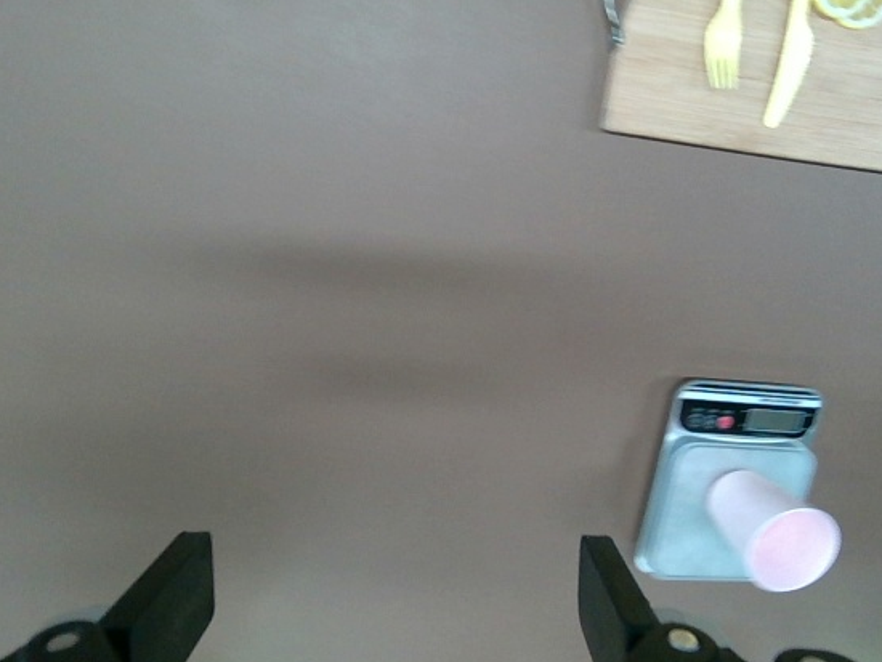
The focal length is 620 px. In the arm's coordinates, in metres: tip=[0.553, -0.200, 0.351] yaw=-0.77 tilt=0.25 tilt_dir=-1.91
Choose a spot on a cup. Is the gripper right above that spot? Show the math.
Cup: at (770, 529)
Where the gripper would land: (375, 255)
Gap right in the picture ≈ 0.292 m
Gap up in the picture ≈ -0.205 m
Picture right, in the arm's axes = (cos(yaw), sin(yaw)) = (cos(-0.77), sin(-0.77)) = (0.718, -0.696)
Picture up, in the arm's axes = (-sin(yaw), cos(yaw)) = (0.696, 0.718)
Move = gap right × picture right + gap up × picture up = 0.292 × (0.718, -0.696) + (-0.205) × (0.696, 0.718) = (0.067, -0.350) m
Goal = tip + move = (0.553, -0.200) + (0.067, -0.350) = (0.620, -0.550) m
Length of the move = √(0.067² + (-0.350)²) = 0.356 m
Lined up (within 0.02 m)? 0.356 ≥ 0.02, so no
